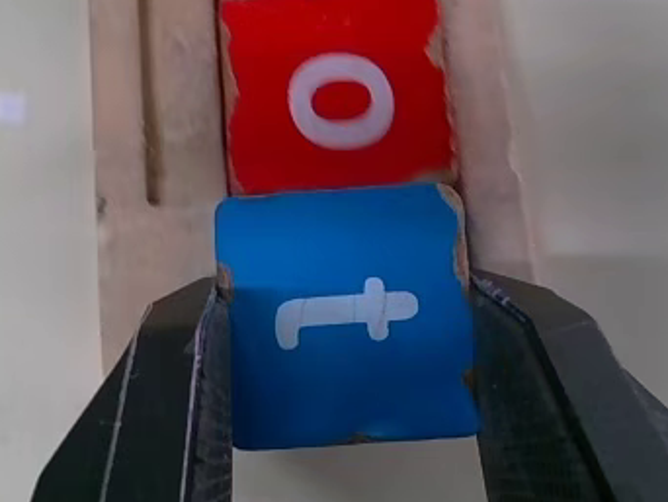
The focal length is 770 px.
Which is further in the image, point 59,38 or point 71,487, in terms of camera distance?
point 59,38

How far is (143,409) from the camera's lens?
6.8cm

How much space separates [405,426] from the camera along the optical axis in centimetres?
9.0

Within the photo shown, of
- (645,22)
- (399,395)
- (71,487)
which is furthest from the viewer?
(645,22)

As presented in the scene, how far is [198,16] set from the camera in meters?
0.111

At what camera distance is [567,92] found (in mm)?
114

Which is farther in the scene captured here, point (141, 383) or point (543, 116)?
point (543, 116)

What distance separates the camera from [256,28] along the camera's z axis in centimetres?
10.6

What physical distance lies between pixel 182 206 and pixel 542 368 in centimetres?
5.5

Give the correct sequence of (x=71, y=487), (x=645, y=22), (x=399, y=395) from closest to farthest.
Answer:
(x=71, y=487)
(x=399, y=395)
(x=645, y=22)

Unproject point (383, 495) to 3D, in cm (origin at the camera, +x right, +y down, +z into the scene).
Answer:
(0.6, 3.1, 9.8)

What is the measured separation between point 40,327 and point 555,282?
0.071m

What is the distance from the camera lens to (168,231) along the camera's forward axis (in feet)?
0.345

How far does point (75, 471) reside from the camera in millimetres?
63

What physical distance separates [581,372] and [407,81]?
5.1 centimetres

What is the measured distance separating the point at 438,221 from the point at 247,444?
3.5cm

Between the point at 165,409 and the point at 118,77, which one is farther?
the point at 118,77

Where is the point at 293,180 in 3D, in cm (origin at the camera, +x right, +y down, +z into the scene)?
(-0.5, -1.0, 10.4)

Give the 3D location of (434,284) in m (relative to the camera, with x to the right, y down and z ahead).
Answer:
(0.012, 0.004, 0.093)

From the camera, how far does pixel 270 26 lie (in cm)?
10.6

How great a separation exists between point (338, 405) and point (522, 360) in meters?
0.023

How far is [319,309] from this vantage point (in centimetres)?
9.2
